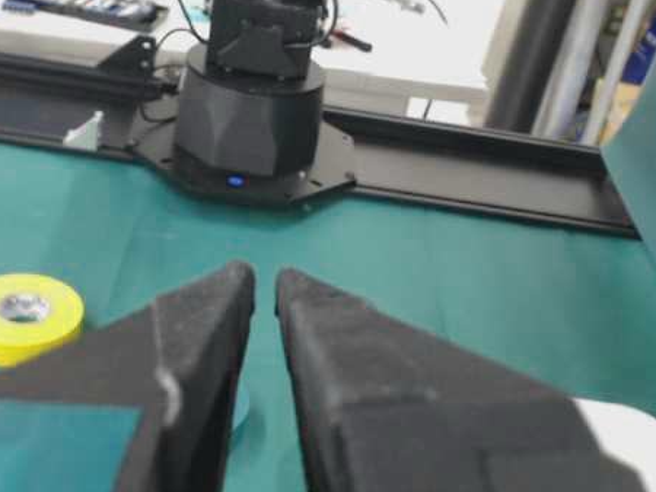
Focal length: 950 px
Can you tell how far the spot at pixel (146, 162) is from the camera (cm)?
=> around 79.6 centimeters
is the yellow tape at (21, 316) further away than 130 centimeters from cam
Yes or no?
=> no
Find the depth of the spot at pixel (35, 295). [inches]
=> around 23.6 inches
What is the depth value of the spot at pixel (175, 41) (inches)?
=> around 43.4 inches
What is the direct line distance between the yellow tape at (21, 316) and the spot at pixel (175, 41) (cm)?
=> around 59.1 centimeters
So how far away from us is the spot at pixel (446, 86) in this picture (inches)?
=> around 51.4 inches
